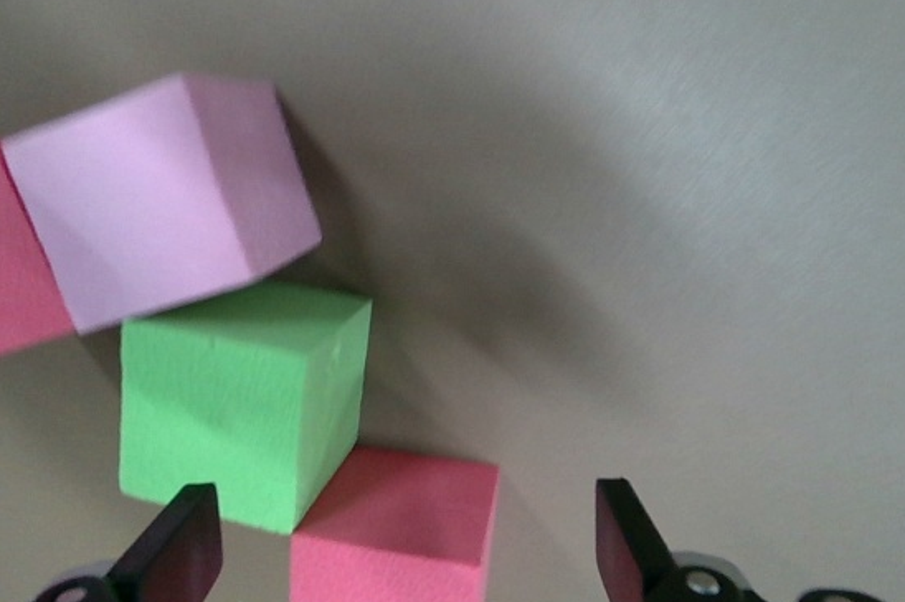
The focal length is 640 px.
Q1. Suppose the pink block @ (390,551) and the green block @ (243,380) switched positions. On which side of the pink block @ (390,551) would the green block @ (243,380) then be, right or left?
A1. right

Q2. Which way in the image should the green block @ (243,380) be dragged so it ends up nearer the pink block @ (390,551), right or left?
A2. right

